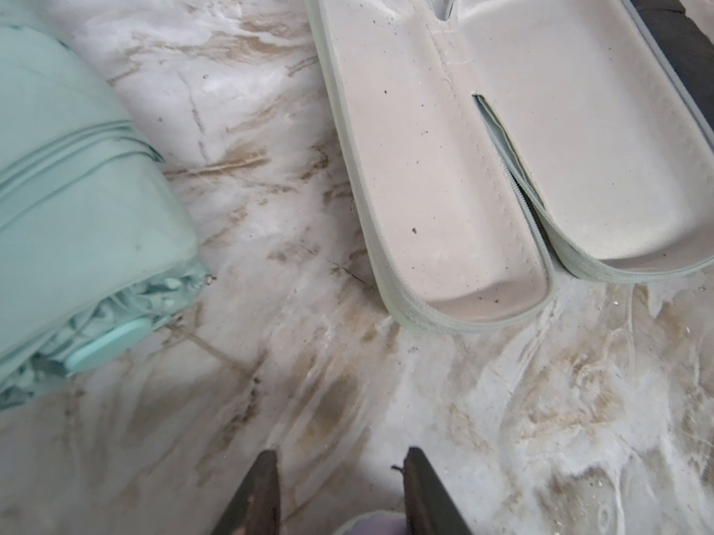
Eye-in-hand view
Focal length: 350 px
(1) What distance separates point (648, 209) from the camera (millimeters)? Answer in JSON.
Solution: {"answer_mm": 168}
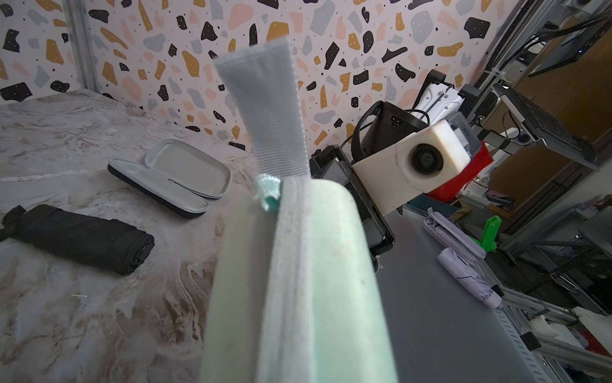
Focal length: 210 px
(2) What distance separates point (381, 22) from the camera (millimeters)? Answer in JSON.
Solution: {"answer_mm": 522}
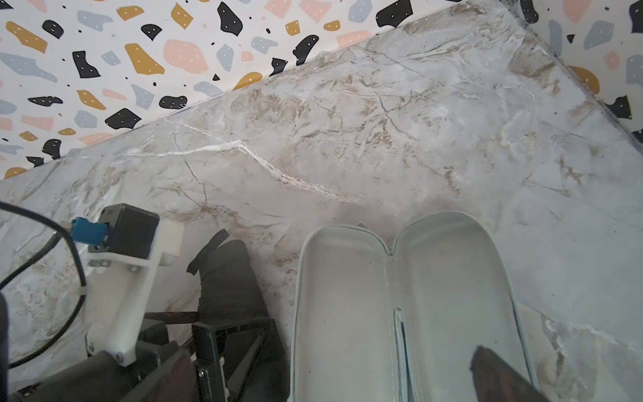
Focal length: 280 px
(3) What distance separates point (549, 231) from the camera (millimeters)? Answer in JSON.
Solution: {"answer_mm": 245}
